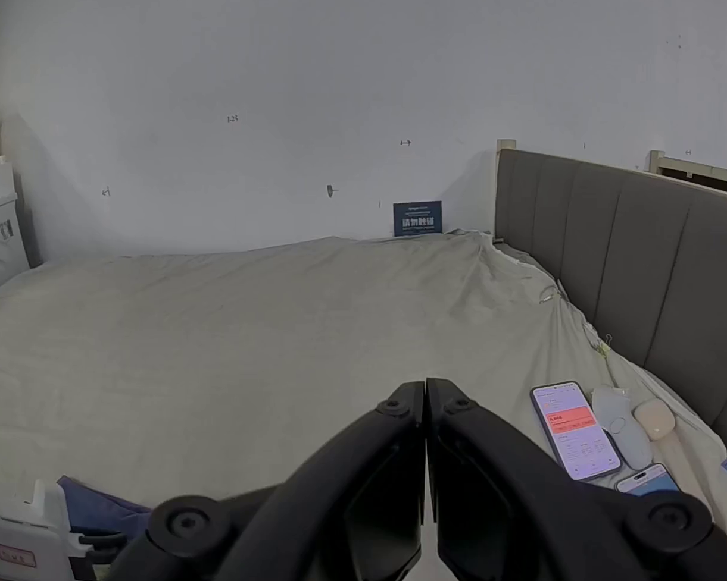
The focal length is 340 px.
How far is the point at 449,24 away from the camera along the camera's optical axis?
88.2 centimetres

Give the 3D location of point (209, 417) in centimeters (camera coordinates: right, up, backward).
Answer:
(-23.9, -19.6, -47.4)

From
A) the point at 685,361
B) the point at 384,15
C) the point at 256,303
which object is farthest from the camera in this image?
the point at 384,15

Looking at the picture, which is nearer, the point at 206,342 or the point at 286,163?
the point at 206,342

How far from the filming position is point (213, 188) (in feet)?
3.76

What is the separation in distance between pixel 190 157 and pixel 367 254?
29.73 inches

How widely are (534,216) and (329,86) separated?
787mm

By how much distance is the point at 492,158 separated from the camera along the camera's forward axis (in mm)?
1096

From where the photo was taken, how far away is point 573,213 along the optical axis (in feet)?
1.94

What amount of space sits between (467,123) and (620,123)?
70.6cm

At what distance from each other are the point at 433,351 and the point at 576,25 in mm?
1319

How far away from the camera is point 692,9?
2.129 feet

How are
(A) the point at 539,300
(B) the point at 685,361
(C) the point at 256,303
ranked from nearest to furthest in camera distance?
(B) the point at 685,361 → (A) the point at 539,300 → (C) the point at 256,303

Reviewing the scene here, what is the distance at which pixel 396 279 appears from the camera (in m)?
0.83

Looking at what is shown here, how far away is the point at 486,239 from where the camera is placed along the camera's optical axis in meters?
0.94

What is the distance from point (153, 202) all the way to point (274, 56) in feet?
2.35

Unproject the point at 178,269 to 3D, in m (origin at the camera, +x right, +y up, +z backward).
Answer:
(-0.605, 0.046, -1.014)

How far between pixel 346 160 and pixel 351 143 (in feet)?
0.21

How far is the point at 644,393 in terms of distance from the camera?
35.1 centimetres

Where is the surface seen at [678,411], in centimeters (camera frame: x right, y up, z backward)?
(39.0, -18.2, -29.2)

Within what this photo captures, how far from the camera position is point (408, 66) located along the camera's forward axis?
0.96 m

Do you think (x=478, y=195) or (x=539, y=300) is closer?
(x=539, y=300)

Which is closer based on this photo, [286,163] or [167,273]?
[167,273]
